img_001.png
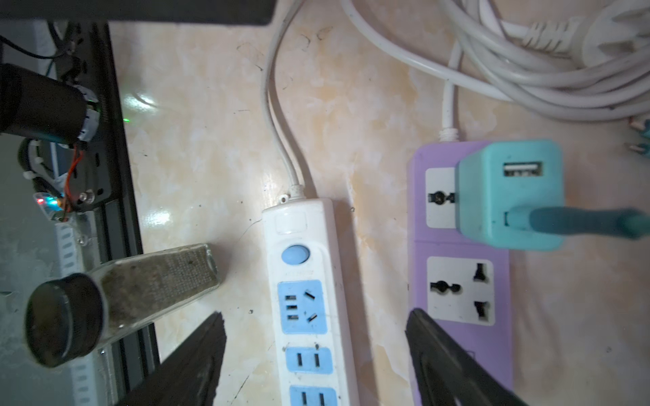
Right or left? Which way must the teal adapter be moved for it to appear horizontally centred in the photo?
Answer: left
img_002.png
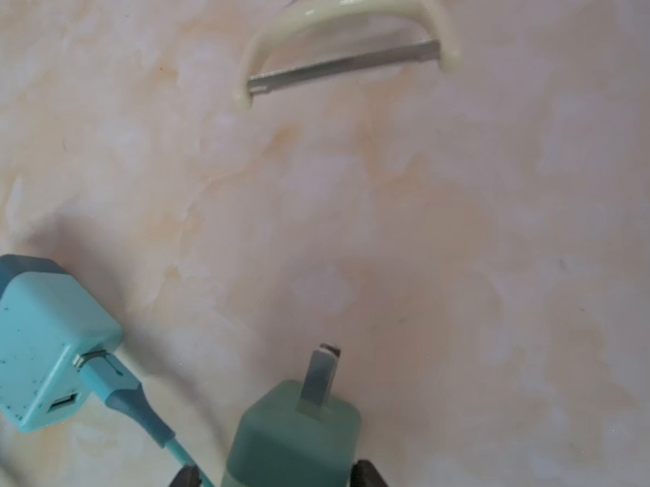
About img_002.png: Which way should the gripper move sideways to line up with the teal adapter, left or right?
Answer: left
